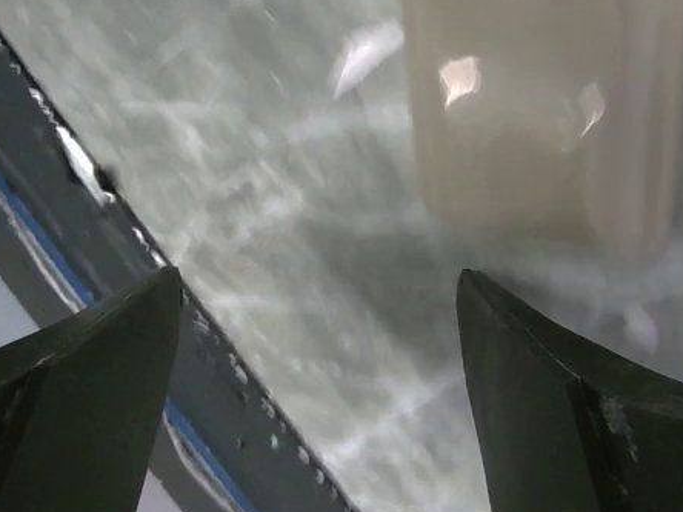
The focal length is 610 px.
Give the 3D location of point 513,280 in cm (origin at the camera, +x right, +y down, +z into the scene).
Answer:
(4.1, 0.6, 14.7)

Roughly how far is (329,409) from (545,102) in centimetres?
13.1

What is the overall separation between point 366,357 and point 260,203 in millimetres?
57

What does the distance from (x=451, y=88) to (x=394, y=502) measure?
15.1 centimetres

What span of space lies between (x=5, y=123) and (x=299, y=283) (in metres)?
0.14

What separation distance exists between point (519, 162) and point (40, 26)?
16.3 centimetres

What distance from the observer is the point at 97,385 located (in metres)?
0.10

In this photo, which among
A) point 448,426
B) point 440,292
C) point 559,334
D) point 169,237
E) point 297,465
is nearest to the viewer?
point 559,334

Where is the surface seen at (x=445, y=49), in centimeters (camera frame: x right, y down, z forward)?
(2.2, -4.4, 12.7)

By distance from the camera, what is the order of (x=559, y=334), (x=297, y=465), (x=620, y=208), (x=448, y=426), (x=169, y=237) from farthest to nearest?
(x=297, y=465), (x=169, y=237), (x=448, y=426), (x=620, y=208), (x=559, y=334)

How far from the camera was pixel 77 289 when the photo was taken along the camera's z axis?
0.852 ft

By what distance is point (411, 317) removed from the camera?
17.1 centimetres

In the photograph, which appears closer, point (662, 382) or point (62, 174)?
point (662, 382)

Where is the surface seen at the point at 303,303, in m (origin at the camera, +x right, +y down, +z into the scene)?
(-0.012, 0.015, 0.192)

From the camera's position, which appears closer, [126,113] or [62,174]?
[126,113]

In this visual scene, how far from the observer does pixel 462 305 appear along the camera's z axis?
5.69 inches

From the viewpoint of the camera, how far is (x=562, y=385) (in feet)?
0.26

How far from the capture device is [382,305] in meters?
0.17

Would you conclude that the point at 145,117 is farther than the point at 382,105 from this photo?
Yes

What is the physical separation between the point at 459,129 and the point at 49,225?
188mm

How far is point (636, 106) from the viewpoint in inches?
4.44

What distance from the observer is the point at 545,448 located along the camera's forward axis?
87mm

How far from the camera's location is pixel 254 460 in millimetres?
253
